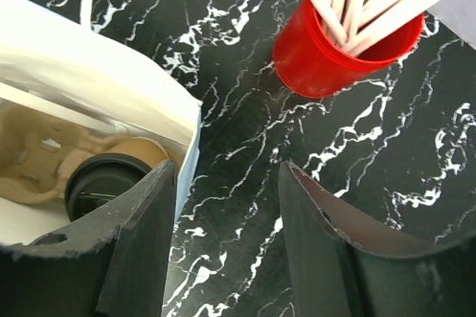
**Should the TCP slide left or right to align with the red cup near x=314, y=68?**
right

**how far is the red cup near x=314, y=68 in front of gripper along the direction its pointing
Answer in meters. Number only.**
0.20

